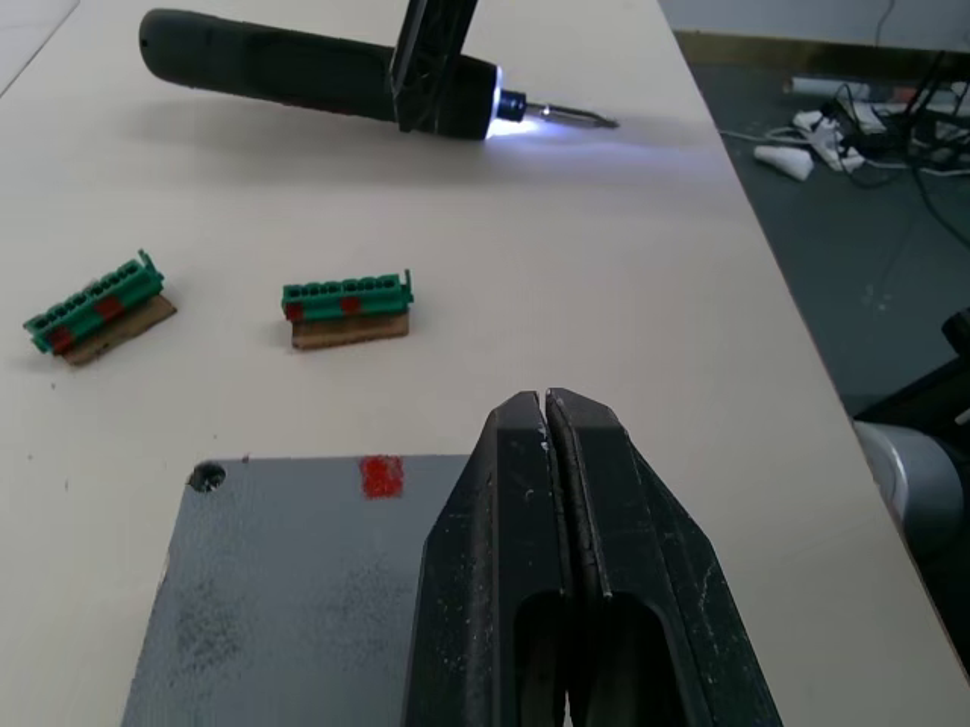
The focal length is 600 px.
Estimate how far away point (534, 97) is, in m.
0.33
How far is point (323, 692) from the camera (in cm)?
10.4
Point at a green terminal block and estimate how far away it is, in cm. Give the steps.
Position in the image: (79, 317)
Edges: (85, 288), (106, 321)
Size in pixels = sqrt((106 - 85)^2 + (321 - 288)^2) = 39 px
True size ≈ 1.3 cm
Depth = focal length * true size / size in pixels = 600 * 1.3 / 39 = 20.0 cm
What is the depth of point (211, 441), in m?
0.19
